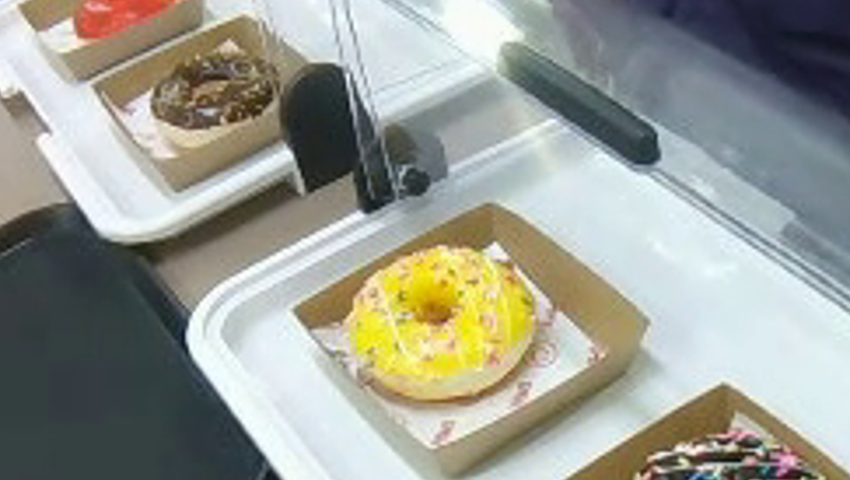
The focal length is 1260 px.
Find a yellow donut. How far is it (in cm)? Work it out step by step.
Position in the image: (442, 317)
Opposite edges: (348, 324), (533, 324)
Size in pixels = 533 − 348 = 185 px
Actual size ≈ 9.3 cm
Distance = focal length × actual size ÷ size in pixels = 1260 × 9.3 ÷ 185 = 63.3 cm
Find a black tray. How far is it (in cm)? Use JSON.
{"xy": [5, 446], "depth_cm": 64.3}
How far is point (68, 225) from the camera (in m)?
0.777
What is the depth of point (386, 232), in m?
0.704
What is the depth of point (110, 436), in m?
0.639
